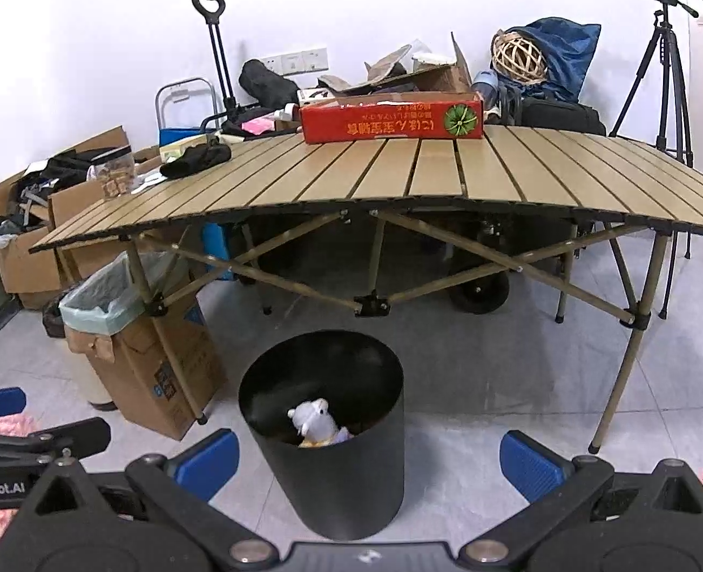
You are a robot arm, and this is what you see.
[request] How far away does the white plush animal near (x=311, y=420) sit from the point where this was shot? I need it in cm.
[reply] 61.3 cm
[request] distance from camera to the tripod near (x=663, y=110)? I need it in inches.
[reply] 35.6 in
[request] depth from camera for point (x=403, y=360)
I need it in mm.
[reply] 935 mm
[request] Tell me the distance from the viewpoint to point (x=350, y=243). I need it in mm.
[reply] 1541 mm
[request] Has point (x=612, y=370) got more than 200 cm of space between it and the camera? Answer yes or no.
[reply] no
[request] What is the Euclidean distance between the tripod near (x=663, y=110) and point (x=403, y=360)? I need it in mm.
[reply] 1161 mm
